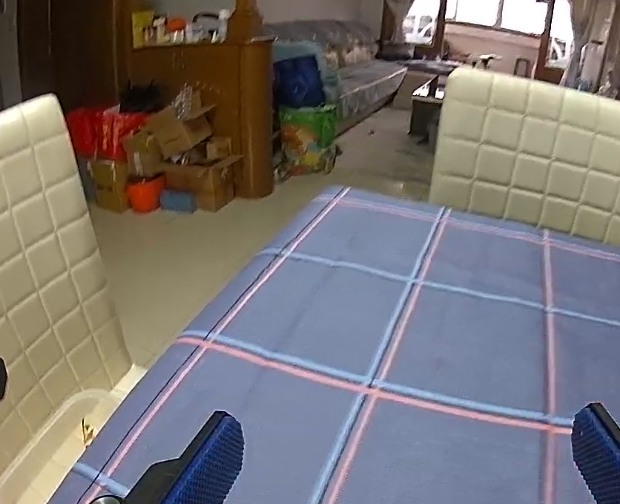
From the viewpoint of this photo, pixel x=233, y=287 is 487 mm away.
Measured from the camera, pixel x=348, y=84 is 3658 mm away.
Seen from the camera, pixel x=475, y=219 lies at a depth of 623 mm.
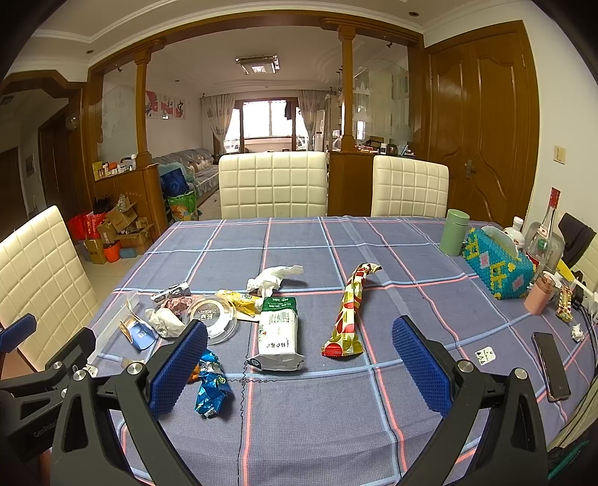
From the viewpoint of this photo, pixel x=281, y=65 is 3221 mm away.
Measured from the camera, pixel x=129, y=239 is 1913 mm away.
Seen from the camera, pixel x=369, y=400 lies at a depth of 220 mm.
